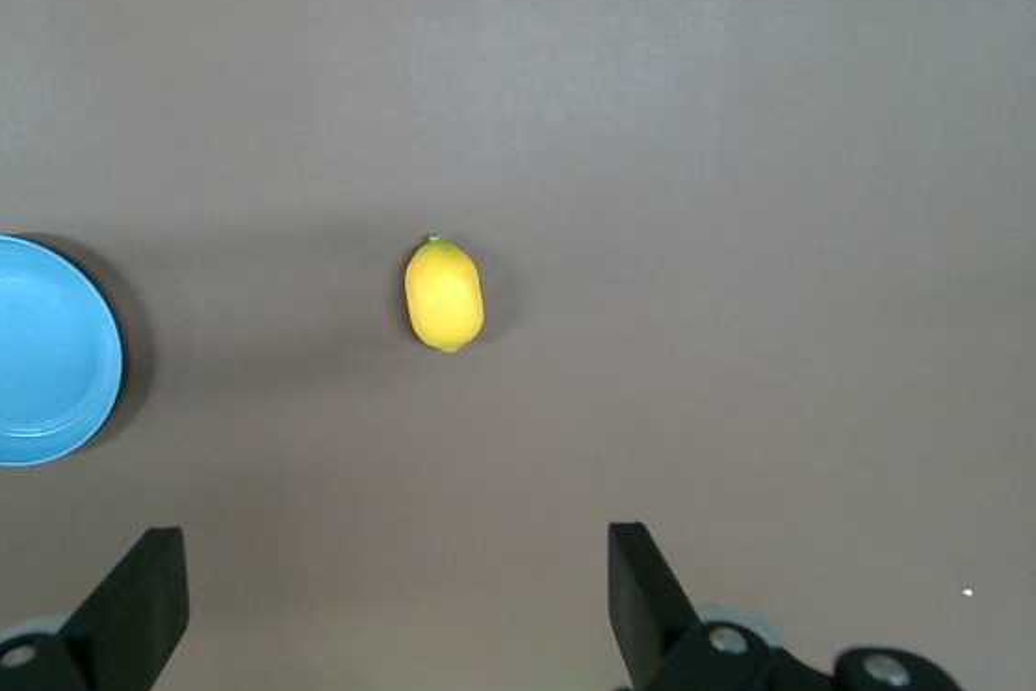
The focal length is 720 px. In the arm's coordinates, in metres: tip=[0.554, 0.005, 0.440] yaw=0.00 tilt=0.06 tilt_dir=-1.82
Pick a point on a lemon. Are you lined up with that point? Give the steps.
Lemon: pixel (444, 296)
Where the gripper would land: (434, 258)
Gap right in the picture: about 0.008 m
Gap up in the picture: about -0.027 m
Picture right, in the arm's axes = (cos(yaw), sin(yaw)) = (cos(0.00), sin(0.00)) = (1.000, 0.000)
Picture up, in the arm's axes = (-sin(yaw), cos(yaw)) = (0.000, 1.000)
Move = gap right * picture right + gap up * picture up = 0.008 * (1.000, 0.000) + (-0.027) * (0.000, 1.000) = (0.008, -0.027) m
Goal = tip + move = (0.554, 0.005) + (0.008, -0.027) = (0.562, -0.022) m
Distance to move = sqrt(0.008^2 + (-0.027)^2) = 0.028 m
Lined up (within 0.02 m)? 0.028 >= 0.02, so no
